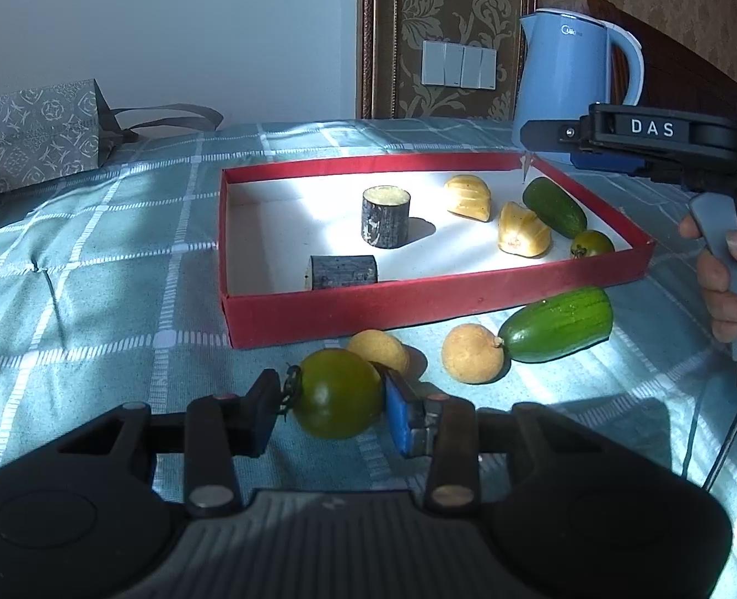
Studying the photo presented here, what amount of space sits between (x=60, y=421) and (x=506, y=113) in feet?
3.011

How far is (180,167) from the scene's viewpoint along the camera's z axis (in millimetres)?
416

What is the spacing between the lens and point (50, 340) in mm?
186

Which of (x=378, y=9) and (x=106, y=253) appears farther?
(x=378, y=9)

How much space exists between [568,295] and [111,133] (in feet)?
1.869

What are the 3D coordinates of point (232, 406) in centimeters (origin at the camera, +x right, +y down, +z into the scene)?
(-3.4, 2.7, 9.7)

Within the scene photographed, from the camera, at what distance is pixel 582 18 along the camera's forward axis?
0.416 metres

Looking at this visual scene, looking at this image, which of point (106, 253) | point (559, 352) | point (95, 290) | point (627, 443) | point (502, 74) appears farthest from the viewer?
point (502, 74)

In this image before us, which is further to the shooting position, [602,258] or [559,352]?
[602,258]

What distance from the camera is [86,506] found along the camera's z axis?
4.9 cm

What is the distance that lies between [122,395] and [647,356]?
0.958ft

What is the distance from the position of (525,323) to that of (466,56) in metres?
0.702

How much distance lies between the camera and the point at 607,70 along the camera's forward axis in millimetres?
465

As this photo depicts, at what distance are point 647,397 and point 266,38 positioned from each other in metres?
0.757

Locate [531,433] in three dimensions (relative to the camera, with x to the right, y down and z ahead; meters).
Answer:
(0.036, 0.029, 0.081)

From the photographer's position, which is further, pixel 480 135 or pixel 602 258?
pixel 480 135

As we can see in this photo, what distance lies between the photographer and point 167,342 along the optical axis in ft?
0.638

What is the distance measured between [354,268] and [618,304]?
0.192 metres

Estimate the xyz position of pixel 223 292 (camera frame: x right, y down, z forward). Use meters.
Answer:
(-0.068, -0.003, 0.185)

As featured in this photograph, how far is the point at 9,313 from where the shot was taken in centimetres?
19.8

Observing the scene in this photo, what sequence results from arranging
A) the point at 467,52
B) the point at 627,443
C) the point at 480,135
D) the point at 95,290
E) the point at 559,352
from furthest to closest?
the point at 467,52 → the point at 480,135 → the point at 95,290 → the point at 559,352 → the point at 627,443

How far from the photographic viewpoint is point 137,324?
20.4 centimetres

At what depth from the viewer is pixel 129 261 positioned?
257mm
